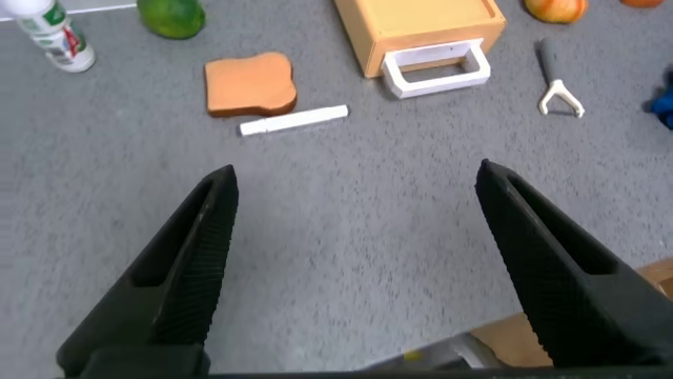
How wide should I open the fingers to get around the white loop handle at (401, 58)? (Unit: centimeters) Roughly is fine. 6
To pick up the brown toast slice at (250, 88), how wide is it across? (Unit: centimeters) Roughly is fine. 11
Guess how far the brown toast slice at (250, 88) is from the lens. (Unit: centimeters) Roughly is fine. 44
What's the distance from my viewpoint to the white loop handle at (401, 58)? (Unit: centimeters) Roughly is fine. 46
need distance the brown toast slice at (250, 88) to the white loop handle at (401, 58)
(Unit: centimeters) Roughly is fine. 21
